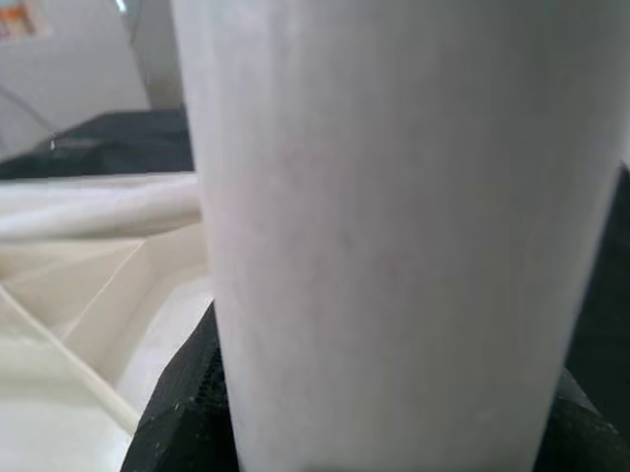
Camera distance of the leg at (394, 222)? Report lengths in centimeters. I'd estimate 4.6 cm.
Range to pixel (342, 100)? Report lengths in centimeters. Maybe 4.3 cm.
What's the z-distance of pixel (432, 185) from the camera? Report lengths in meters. About 0.045 m.
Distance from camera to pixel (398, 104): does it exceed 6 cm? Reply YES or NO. NO
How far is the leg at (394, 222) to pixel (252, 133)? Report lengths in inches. About 0.8 in.
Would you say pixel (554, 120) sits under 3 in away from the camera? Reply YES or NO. YES
